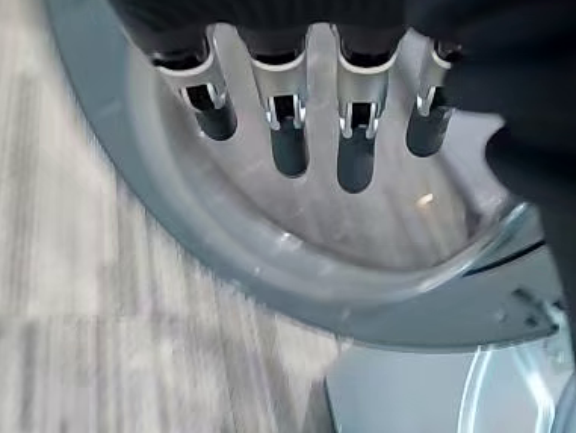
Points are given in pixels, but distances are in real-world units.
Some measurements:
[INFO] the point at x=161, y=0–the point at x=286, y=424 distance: 56.5 cm
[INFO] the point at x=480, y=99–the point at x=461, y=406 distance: 40.5 cm
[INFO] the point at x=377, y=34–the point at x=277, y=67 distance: 4.4 cm
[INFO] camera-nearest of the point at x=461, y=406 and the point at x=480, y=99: the point at x=480, y=99
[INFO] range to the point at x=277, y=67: 15.1 cm
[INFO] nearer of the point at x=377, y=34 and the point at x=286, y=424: the point at x=377, y=34
